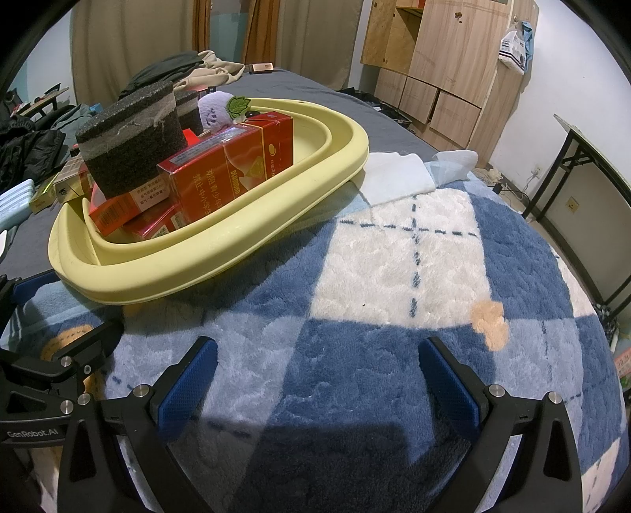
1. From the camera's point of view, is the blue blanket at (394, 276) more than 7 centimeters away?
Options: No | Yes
Yes
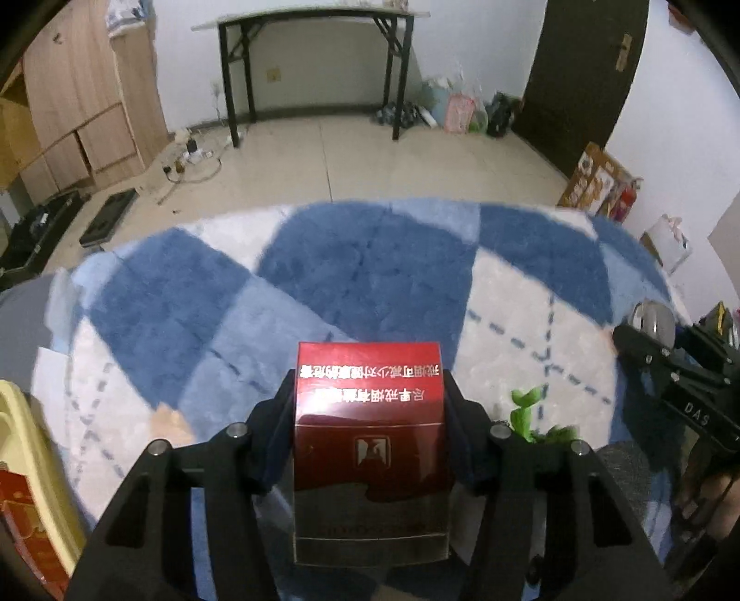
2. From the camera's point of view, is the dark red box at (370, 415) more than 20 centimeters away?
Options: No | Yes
No
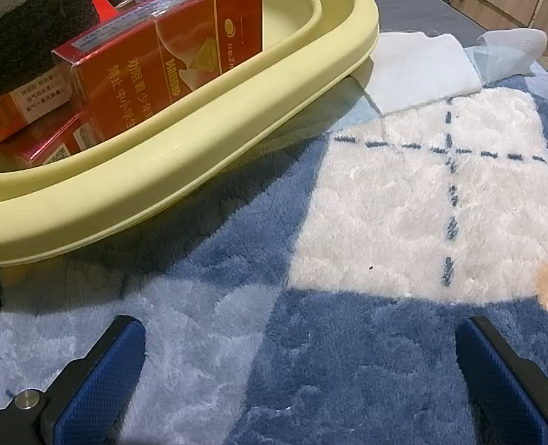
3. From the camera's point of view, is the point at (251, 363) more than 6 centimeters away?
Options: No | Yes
Yes
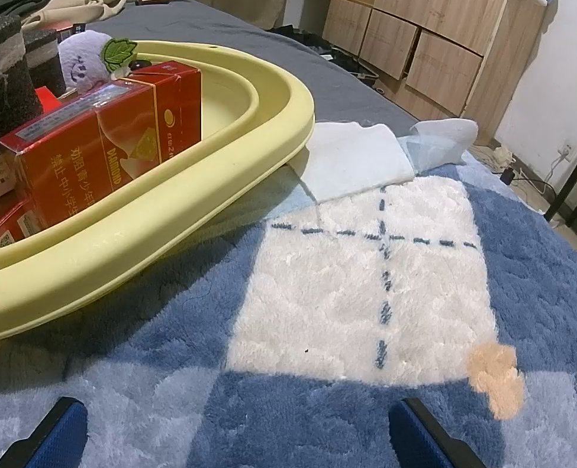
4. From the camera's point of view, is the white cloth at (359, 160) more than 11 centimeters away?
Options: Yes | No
Yes
